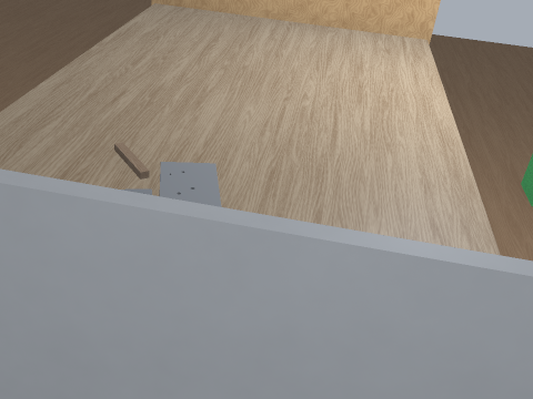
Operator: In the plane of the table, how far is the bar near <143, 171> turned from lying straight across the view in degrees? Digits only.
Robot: 56
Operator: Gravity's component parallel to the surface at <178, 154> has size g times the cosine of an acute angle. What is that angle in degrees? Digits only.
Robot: 90
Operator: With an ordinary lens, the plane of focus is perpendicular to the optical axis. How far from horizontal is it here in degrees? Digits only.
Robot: 59
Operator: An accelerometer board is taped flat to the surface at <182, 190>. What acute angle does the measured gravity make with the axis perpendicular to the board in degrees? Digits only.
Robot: 0
